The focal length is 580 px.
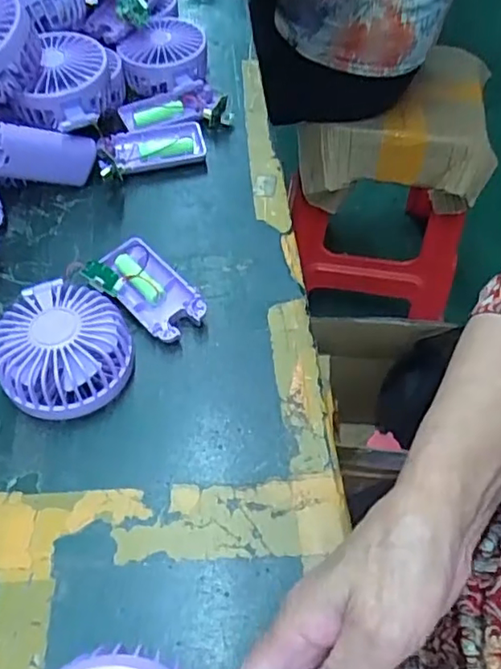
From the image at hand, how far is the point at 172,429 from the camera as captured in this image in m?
0.377

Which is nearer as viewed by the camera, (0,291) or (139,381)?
(139,381)

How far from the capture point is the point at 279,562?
1.082 ft

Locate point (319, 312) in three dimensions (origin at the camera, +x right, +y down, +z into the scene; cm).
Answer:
(15.4, -4.8, 130.6)

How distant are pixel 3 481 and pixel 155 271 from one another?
7.04 inches

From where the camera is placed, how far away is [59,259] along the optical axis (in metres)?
0.465

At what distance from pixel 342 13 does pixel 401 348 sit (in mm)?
523

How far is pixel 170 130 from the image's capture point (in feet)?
1.758

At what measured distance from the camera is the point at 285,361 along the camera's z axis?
1.333 feet

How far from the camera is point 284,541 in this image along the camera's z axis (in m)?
0.336

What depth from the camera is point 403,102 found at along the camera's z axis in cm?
103.9

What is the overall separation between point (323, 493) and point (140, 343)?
167 millimetres

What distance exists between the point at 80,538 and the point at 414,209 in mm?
1404

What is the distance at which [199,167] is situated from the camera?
0.528 m

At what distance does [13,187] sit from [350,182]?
0.691 meters

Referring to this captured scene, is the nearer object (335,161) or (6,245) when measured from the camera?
(6,245)

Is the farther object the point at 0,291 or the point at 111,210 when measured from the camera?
the point at 111,210

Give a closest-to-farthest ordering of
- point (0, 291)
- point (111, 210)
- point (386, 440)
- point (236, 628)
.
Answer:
point (236, 628)
point (0, 291)
point (111, 210)
point (386, 440)

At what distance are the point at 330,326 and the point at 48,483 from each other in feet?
2.134

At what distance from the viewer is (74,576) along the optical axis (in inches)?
12.75

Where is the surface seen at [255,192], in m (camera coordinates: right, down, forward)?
(0.004, -0.124, 0.512)

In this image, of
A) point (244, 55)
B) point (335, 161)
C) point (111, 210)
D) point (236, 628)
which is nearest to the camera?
point (236, 628)

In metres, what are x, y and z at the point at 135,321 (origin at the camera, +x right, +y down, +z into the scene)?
(-0.084, -0.009, 0.423)
